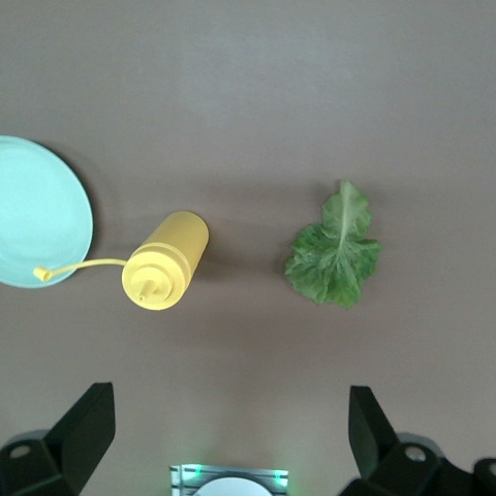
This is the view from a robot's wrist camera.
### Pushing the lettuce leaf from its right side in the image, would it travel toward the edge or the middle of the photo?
the middle

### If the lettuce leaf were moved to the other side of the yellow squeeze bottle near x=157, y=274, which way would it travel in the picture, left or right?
left

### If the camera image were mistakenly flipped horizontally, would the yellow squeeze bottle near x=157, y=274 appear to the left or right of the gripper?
right

